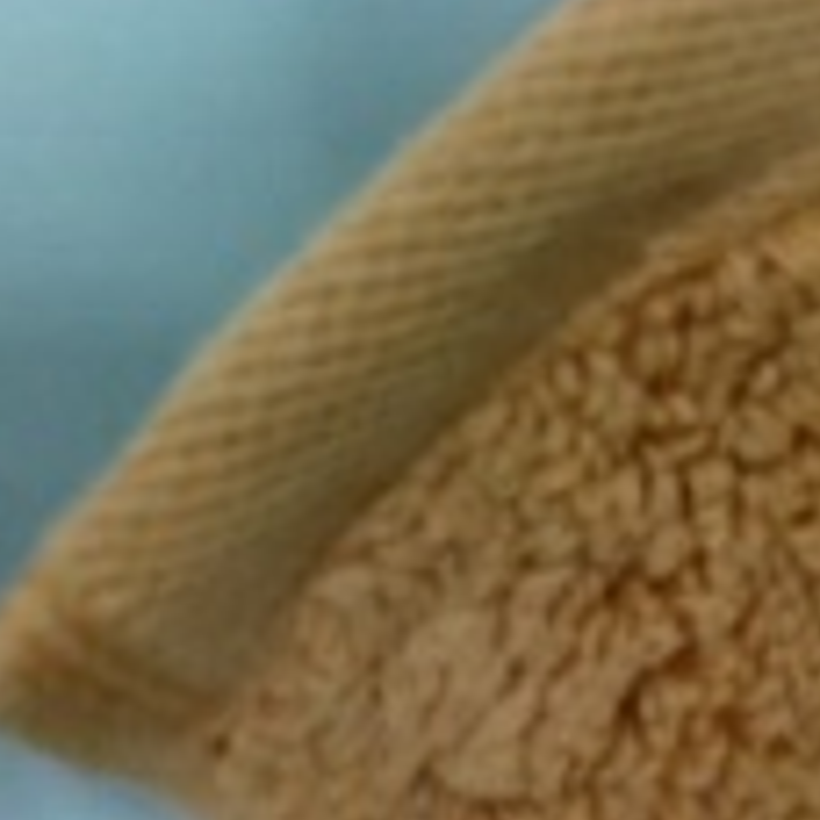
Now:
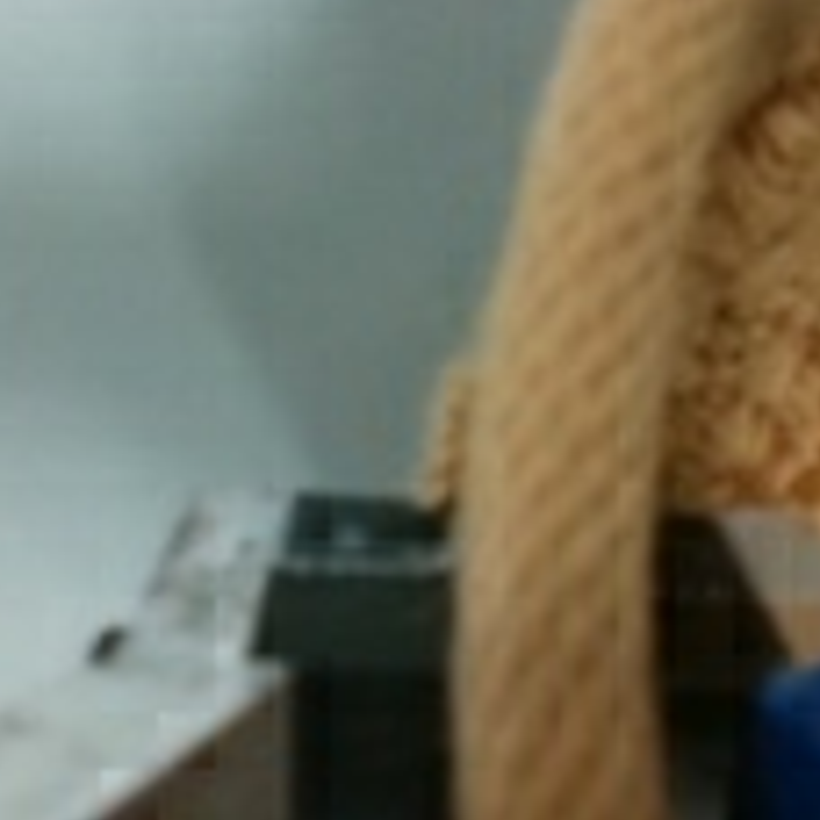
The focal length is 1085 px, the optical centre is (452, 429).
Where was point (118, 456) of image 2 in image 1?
out of view
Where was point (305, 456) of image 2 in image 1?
out of view
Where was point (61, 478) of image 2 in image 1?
out of view
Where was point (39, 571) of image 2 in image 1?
out of view
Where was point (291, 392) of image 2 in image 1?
out of view
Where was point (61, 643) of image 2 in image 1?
out of view
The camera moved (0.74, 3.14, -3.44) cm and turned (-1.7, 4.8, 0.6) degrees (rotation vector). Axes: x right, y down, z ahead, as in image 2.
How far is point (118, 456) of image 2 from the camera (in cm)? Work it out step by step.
In image 1: out of view, so can't triangulate
Depth by eye ≈ 11.1 cm
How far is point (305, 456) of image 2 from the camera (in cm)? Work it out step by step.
In image 1: out of view, so can't triangulate
Depth by eye ≈ 10.9 cm
